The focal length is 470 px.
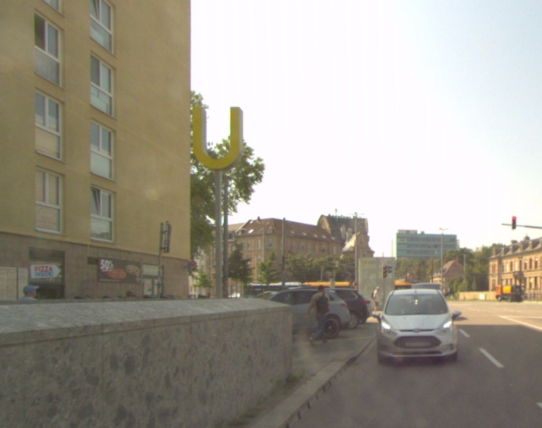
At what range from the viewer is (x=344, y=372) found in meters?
8.88

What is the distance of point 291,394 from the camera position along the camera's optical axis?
6.99m

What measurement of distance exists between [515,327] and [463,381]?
36.4ft

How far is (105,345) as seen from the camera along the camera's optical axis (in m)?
3.61

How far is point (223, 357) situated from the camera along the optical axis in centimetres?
523

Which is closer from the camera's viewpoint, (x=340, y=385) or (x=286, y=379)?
(x=286, y=379)

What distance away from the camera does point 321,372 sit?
8739mm

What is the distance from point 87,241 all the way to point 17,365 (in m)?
19.8

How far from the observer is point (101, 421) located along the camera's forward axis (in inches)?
133

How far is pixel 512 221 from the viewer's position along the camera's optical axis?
1074 inches

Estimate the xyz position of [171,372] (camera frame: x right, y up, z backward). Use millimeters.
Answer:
(-776, -1324, -4176)

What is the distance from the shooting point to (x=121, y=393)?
358cm

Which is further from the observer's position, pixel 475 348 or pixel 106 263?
pixel 106 263

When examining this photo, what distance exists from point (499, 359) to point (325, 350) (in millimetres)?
4980

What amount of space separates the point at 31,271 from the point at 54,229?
193cm

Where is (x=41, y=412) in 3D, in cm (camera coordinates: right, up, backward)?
(-119, -110, -292)

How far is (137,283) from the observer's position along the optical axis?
25.0m

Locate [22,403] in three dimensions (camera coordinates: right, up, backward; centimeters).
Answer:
(-122, -100, -280)

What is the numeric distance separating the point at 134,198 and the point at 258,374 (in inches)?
787

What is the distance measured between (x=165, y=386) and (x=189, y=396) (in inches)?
16.4

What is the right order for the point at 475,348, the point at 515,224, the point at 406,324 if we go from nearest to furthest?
the point at 406,324, the point at 475,348, the point at 515,224

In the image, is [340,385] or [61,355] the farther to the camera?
[340,385]

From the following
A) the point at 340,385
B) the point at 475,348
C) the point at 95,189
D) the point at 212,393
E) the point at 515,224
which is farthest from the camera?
the point at 515,224
